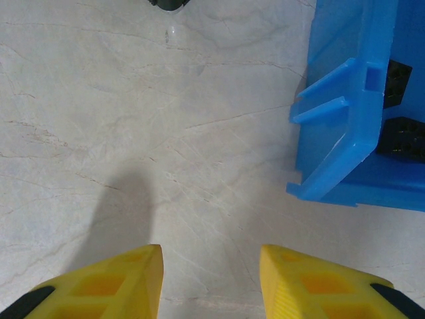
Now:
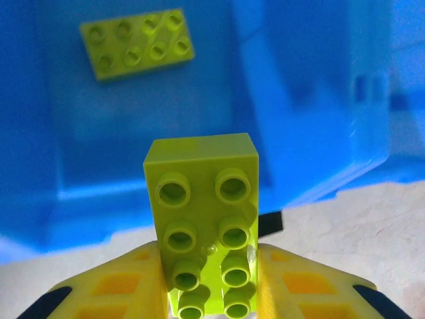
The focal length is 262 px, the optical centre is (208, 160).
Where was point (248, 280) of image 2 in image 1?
moved
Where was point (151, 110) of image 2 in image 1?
out of view
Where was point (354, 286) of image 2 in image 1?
on the gripper
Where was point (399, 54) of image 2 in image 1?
out of view
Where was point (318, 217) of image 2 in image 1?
out of view
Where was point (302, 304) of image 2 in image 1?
on the gripper
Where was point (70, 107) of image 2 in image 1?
out of view
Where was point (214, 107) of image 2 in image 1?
out of view
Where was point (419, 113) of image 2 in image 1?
out of view
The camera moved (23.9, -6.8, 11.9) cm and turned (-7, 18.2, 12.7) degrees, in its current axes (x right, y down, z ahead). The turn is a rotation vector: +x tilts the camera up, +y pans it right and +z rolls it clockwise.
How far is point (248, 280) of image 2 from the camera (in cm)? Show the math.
Same point in image 1: it moved, so can't triangulate
Depth by eye ≈ 8.2 cm
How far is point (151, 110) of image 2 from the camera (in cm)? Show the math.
Same point in image 1: out of view, so can't triangulate
Depth by eye ≈ 18.4 cm
